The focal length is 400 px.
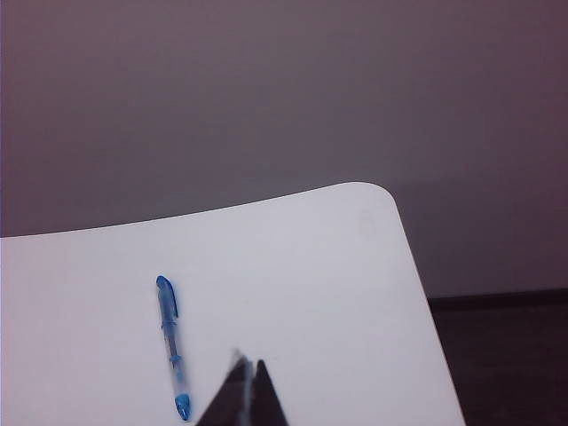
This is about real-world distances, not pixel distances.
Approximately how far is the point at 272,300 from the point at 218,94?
47.1 centimetres

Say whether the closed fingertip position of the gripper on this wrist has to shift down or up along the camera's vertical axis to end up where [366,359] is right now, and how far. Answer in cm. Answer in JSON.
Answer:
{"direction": "down", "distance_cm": 7.6}

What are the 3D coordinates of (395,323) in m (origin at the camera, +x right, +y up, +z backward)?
(0.087, -0.092, -0.331)

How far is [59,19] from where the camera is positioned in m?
0.649

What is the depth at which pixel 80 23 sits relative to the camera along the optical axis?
65.3cm

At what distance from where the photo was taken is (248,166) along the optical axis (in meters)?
0.823

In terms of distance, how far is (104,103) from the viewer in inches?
29.31

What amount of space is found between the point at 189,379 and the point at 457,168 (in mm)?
689

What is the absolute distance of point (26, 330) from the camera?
0.393 metres

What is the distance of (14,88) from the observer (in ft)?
2.404

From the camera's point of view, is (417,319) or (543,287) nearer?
(417,319)

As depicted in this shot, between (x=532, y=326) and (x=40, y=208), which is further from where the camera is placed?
(x=532, y=326)

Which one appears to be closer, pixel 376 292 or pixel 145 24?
pixel 376 292

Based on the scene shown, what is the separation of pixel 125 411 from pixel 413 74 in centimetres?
63.9

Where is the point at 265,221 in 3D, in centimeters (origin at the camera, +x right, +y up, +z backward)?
(-2.7, -1.1, -46.1)

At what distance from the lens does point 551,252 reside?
990 millimetres

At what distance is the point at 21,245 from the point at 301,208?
35.3cm

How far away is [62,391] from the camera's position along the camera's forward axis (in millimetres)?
330

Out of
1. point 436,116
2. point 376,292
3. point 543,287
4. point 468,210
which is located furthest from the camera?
point 543,287

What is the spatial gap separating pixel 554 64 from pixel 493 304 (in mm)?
758

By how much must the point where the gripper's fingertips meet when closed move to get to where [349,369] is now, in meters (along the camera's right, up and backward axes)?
(0.054, -0.082, -0.210)

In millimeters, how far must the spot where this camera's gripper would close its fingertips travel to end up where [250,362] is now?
244

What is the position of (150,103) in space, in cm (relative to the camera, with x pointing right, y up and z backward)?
(-25.3, 19.8, -74.0)

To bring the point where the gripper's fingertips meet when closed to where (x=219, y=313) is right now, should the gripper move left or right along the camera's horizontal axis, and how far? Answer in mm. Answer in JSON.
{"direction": "left", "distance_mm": 54}

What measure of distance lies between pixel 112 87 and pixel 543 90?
758mm

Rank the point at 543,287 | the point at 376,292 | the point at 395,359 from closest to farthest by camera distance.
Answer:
the point at 395,359, the point at 376,292, the point at 543,287

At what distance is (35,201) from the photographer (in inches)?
35.98
